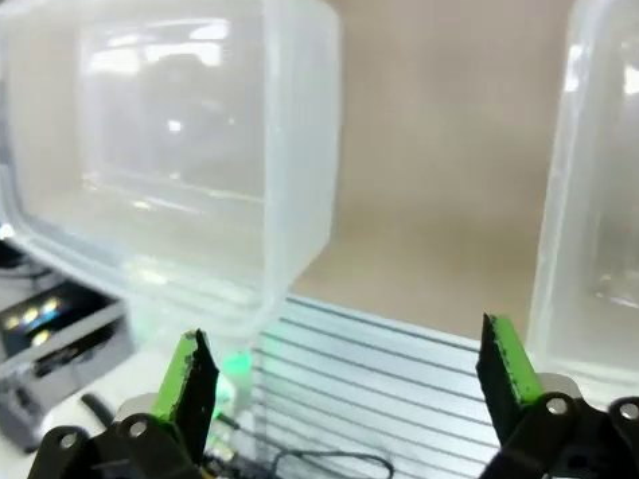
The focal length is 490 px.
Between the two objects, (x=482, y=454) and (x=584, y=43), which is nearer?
(x=584, y=43)

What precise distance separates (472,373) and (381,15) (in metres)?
0.363

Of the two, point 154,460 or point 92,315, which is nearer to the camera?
point 154,460

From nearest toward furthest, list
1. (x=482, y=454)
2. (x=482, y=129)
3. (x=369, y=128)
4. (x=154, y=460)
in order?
(x=154, y=460) → (x=482, y=129) → (x=369, y=128) → (x=482, y=454)

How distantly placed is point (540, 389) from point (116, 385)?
570mm

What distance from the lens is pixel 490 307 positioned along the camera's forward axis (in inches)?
11.35

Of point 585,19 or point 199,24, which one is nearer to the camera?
point 585,19

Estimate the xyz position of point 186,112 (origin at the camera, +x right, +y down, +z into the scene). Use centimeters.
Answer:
(-10.4, -9.8, 36.1)

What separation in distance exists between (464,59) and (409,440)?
0.448 m

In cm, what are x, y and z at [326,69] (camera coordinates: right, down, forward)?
(0.4, -9.9, 27.1)

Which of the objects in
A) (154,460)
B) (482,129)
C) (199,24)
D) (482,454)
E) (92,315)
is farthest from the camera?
(92,315)

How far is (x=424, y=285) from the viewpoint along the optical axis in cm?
30.6

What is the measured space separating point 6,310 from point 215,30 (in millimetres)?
2190

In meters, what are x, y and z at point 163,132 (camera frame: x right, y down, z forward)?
(-0.129, -0.087, 0.381)

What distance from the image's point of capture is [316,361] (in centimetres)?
56.8

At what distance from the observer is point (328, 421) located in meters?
0.592

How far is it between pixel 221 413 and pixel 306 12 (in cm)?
57.0

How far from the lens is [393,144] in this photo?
287 millimetres

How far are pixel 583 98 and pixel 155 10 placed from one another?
319mm

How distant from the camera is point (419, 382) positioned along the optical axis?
20.05 inches

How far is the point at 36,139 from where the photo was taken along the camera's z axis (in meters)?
0.492

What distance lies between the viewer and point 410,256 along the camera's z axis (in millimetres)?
305

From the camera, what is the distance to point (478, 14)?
0.776 ft
